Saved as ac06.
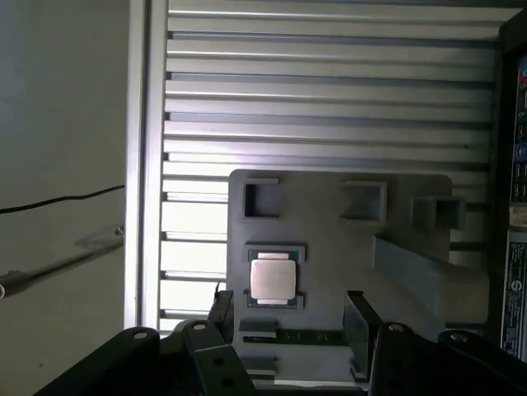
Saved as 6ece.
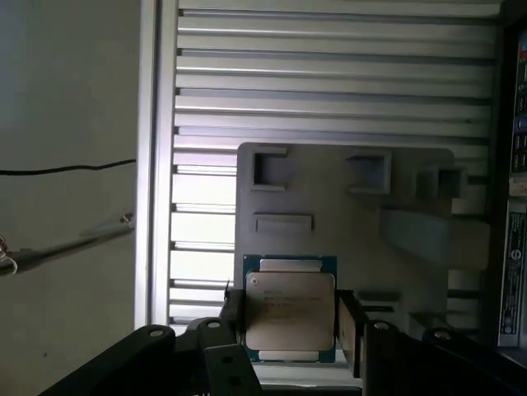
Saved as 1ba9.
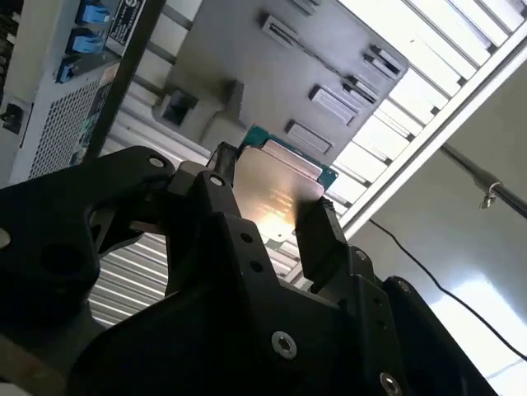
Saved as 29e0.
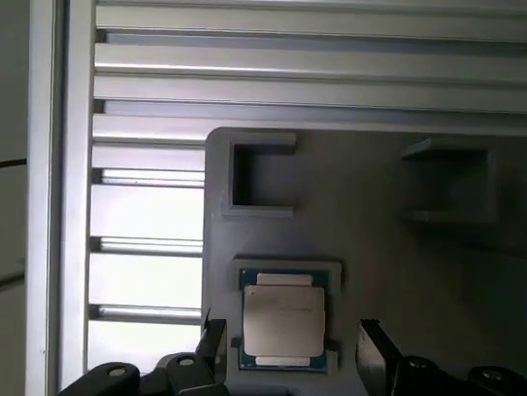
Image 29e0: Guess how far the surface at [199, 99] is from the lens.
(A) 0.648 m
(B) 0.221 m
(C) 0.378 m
(B)
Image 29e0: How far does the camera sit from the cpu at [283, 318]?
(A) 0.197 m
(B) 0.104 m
(A)
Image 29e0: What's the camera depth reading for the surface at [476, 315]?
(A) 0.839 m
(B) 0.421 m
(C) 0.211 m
(C)
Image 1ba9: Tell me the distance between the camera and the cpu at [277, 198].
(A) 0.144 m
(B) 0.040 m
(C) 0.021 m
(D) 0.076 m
(A)
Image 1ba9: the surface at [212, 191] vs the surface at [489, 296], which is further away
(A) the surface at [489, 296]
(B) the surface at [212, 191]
(A)
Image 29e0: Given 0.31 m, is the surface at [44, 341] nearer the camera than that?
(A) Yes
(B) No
(A)
